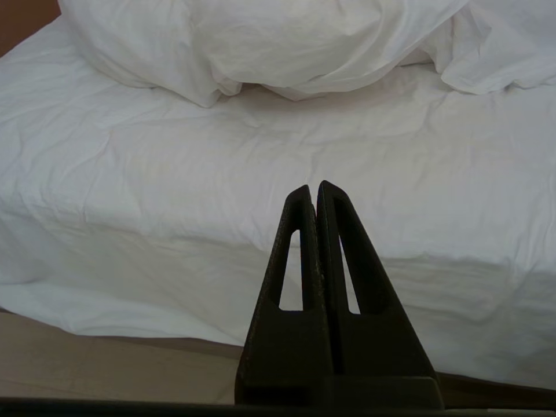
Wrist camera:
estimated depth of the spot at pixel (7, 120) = 57.2 cm
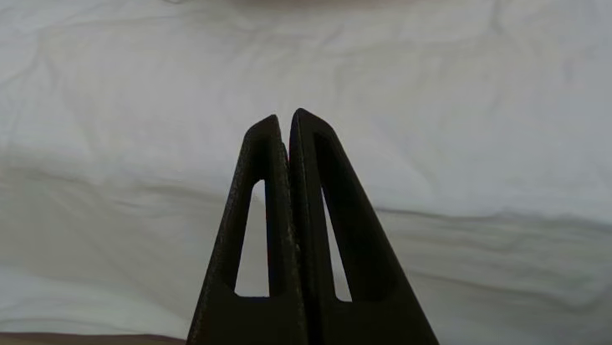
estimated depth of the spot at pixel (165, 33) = 52.8 cm
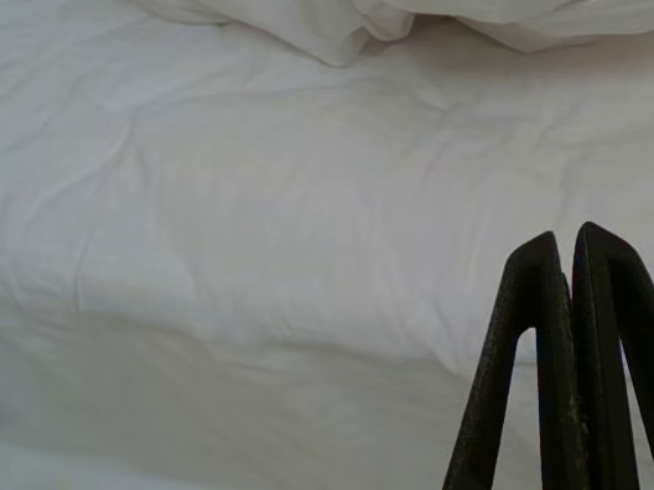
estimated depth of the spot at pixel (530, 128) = 51.7 cm
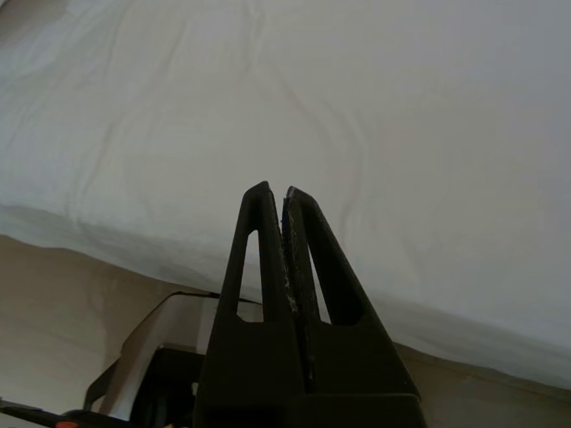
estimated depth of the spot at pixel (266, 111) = 42.0 cm
